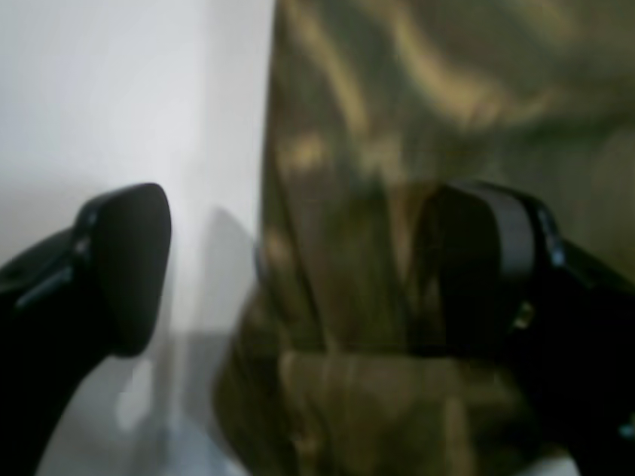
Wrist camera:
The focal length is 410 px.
Is the cloth seen at (497,71) at less than 27 cm from the camera? -> Yes.
So how far away from us is the surface at (53,286) in this picture? -> Around 6.4 cm.
What distance is the surface at (115,389) from the camera at? -> It's about 12.9 cm away.
the depth at the surface at (361,295)? -> 10.6 cm.
How far into the scene is the surface at (200,401), counting from the camera? -> Looks like 12.5 cm.
